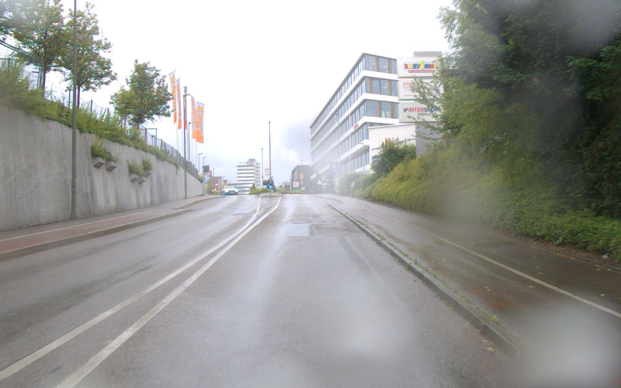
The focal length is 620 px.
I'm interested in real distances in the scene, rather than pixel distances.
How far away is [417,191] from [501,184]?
847 centimetres

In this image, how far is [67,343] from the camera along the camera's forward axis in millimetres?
6371

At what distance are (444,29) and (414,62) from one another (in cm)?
2441

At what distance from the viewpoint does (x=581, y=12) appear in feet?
31.5

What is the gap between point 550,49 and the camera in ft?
35.8

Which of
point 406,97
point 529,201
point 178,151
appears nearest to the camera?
point 529,201

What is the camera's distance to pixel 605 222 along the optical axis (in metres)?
10.1

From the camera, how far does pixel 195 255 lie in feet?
43.2

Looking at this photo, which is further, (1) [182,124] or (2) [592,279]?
(1) [182,124]

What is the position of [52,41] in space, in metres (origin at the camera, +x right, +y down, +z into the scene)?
(-10.73, -6.06, 25.73)

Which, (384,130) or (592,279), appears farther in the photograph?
(384,130)

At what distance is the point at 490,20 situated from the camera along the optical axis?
38.1ft

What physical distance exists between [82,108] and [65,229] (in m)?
7.24

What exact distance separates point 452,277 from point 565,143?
4707mm

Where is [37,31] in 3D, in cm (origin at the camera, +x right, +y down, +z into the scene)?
(-987, -559, 2237)

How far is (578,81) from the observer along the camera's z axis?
10161mm

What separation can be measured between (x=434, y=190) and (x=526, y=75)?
1300 cm

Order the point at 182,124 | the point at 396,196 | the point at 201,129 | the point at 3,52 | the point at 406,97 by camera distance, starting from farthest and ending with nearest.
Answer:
the point at 201,129 > the point at 182,124 > the point at 406,97 > the point at 396,196 > the point at 3,52

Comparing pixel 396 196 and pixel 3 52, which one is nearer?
pixel 3 52

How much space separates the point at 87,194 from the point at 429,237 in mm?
15173

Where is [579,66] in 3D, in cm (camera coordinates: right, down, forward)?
(439, -199, 996)

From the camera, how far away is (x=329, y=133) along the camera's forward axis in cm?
6418

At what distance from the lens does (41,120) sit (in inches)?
810
